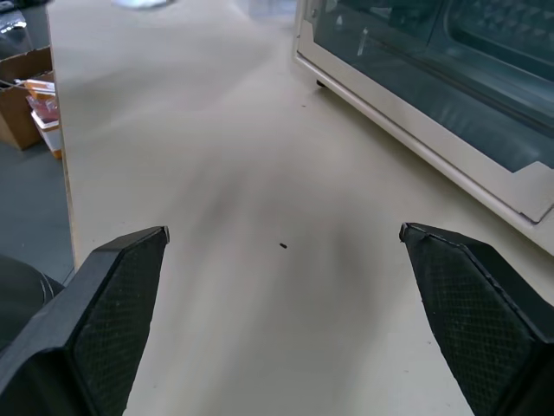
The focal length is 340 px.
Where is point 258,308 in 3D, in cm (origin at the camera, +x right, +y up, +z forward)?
(-0.8, -5.3, 17.6)

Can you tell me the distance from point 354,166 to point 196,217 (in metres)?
0.130

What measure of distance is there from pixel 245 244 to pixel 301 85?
23.7cm

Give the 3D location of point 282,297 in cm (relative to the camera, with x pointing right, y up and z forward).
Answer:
(0.5, -4.8, 18.1)

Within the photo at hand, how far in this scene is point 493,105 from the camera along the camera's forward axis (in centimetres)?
20.7

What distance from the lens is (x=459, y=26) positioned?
0.215m

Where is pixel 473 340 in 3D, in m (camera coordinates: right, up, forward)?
(0.041, -0.028, 0.070)

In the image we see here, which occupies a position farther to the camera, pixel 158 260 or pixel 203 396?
pixel 203 396

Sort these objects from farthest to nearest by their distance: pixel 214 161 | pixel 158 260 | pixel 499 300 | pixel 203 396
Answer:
pixel 214 161
pixel 203 396
pixel 158 260
pixel 499 300

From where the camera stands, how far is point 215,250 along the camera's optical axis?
0.203 meters

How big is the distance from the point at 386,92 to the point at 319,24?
0.103 m

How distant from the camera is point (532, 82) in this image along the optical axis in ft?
0.616

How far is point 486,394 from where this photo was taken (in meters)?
0.066

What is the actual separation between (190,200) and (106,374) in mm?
177

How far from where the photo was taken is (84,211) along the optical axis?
0.223 metres

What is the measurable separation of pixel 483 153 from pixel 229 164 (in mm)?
177

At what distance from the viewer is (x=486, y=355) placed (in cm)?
6.6

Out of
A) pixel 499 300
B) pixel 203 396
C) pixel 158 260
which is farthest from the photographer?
pixel 203 396

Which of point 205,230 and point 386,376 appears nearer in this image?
point 386,376

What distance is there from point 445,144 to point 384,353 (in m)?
0.153

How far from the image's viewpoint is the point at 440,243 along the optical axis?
8.4 cm

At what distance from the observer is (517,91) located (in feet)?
0.640

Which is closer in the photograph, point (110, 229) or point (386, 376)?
point (386, 376)
